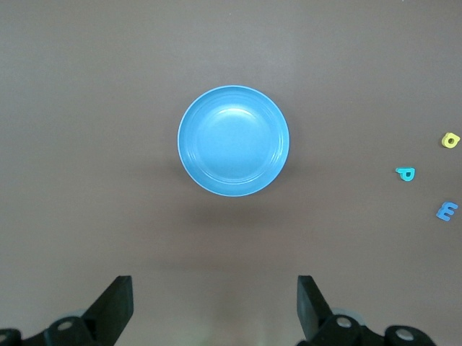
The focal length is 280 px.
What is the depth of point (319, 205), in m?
0.546
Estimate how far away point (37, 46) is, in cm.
48.7
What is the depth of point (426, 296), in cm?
59.0
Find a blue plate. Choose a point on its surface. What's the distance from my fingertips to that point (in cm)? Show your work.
Where the fingertips would meet: pixel (215, 281), depth ~ 16.4 cm
Blue plate: pixel (233, 131), depth ~ 51.0 cm
Forward = object depth - fingertip depth = 51.0 - 16.4 = 34.6 cm
Right of the fingertips ~ 1.1 cm
Down from the fingertips ~ -14.4 cm
Total distance = sqrt(forward**2 + right**2 + down**2) = sqrt(34.6**2 + 1.1**2 + (-14.4)**2) = 37.5 cm
